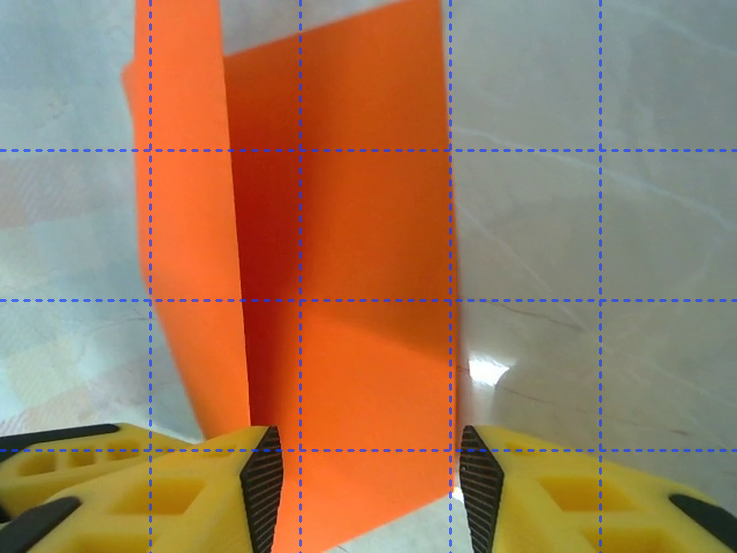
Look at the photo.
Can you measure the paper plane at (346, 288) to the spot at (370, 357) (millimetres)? 18 millimeters
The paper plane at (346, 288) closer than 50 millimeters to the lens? No
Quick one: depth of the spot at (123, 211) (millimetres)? 159 millimeters
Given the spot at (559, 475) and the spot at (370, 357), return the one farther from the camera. The spot at (370, 357)
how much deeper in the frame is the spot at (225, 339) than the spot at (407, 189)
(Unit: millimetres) 55 millimeters
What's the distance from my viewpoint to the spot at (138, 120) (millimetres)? 134 millimeters
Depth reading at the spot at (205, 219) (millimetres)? 129 millimeters
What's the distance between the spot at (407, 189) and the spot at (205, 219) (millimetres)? 66 millimeters
